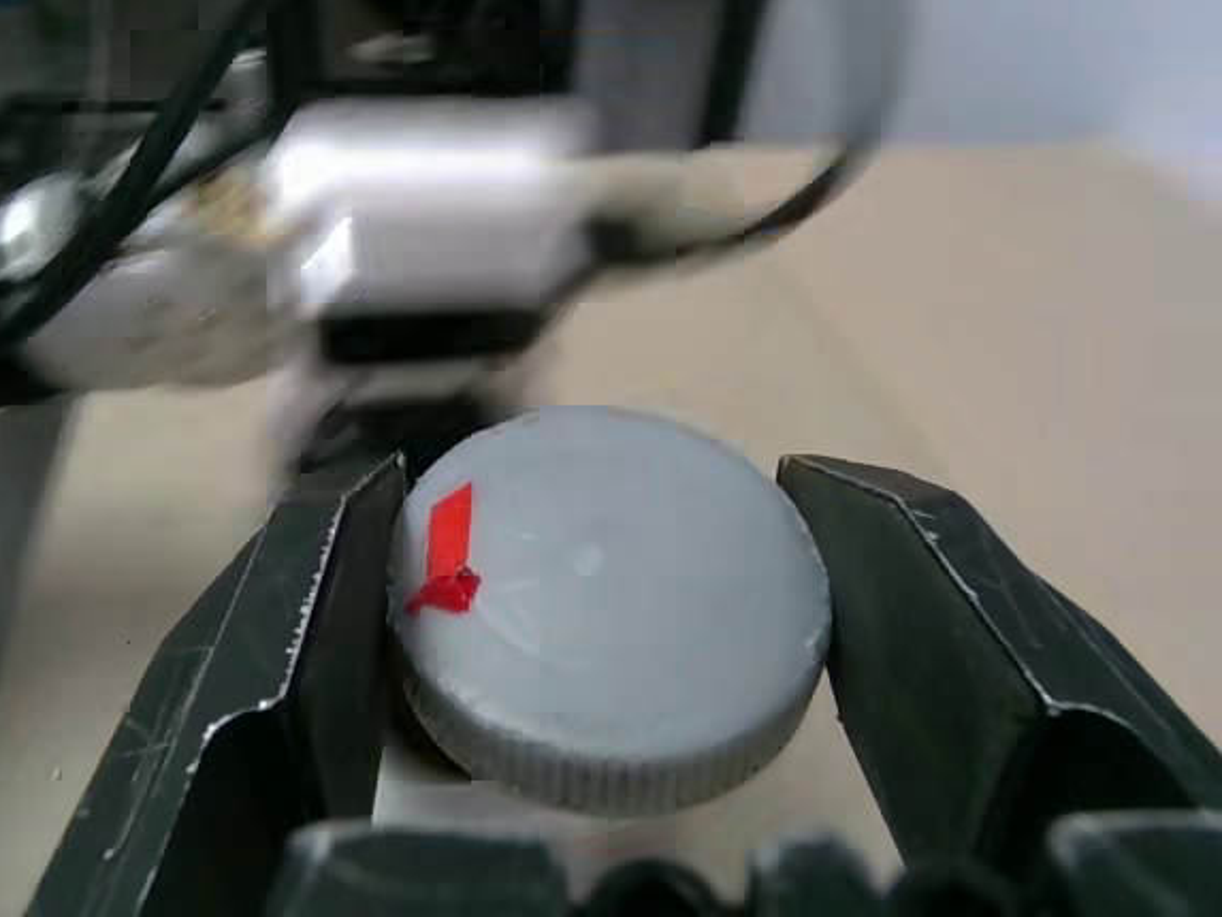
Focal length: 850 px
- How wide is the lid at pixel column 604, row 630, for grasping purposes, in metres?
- 0.043 metres
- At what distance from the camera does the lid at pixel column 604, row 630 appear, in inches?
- 3.1 inches
